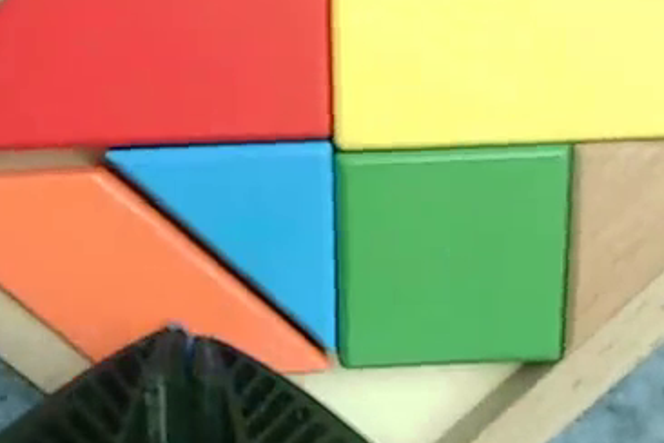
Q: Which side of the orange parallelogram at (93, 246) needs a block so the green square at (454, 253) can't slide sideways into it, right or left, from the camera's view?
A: right
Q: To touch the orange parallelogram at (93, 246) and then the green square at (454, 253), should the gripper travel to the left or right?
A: right
